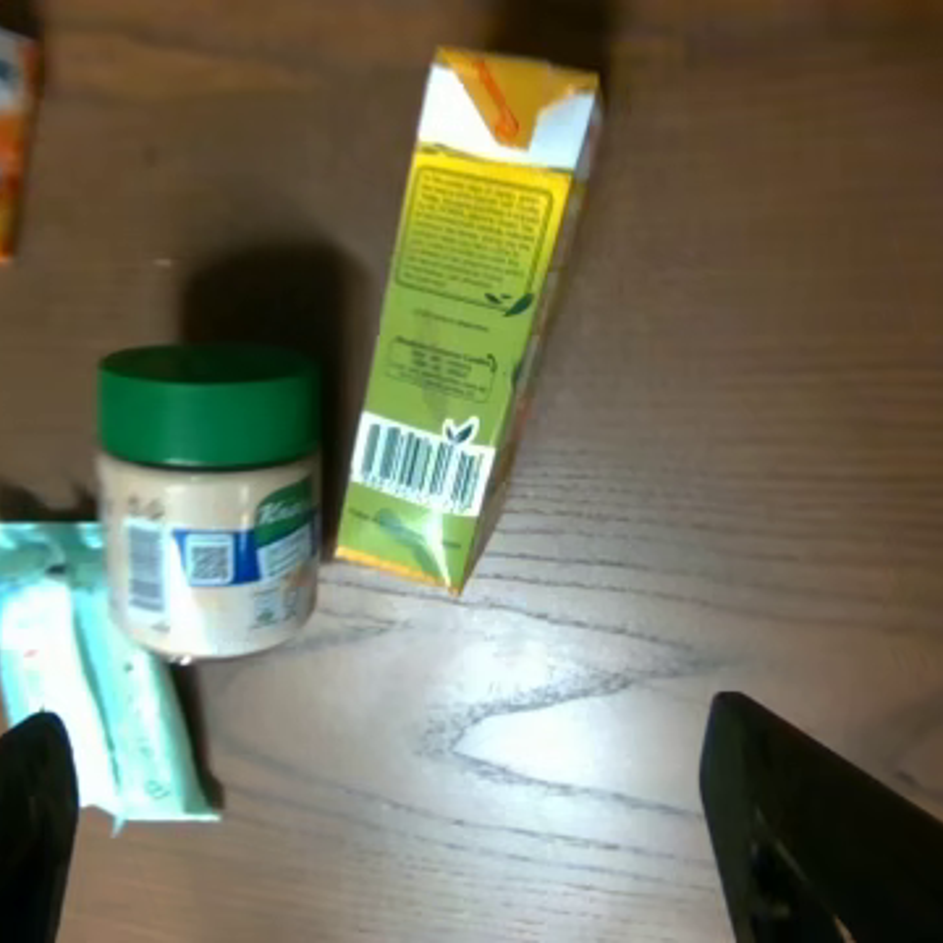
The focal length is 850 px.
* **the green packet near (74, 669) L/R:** Left
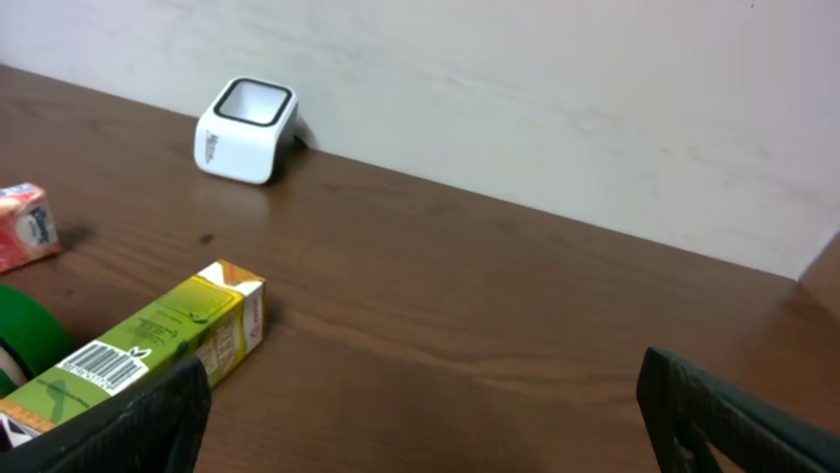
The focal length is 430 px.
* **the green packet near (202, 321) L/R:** Left
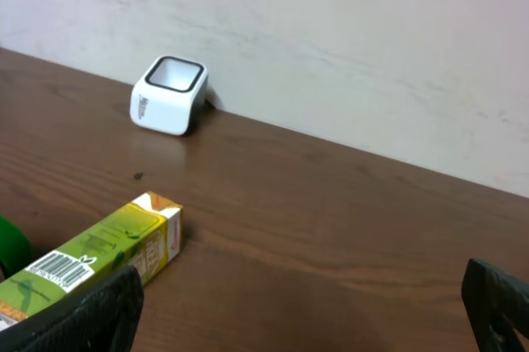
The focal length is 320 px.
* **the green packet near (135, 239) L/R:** Left
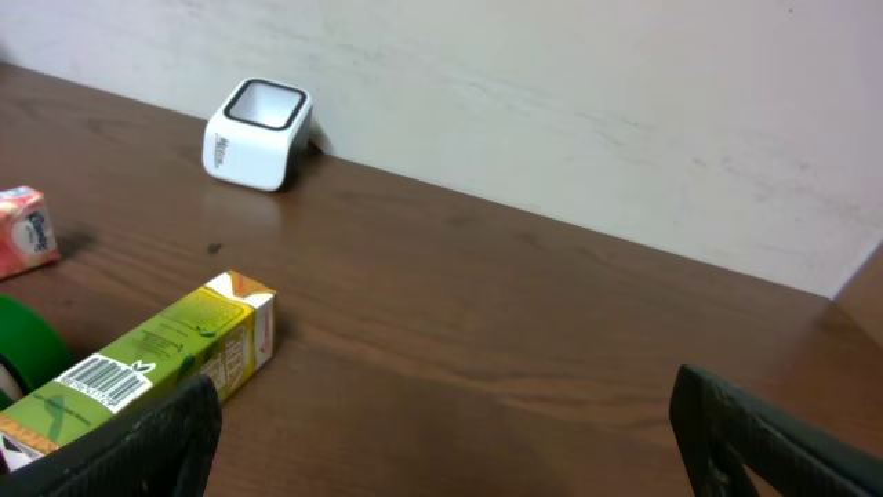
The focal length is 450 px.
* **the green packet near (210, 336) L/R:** Left
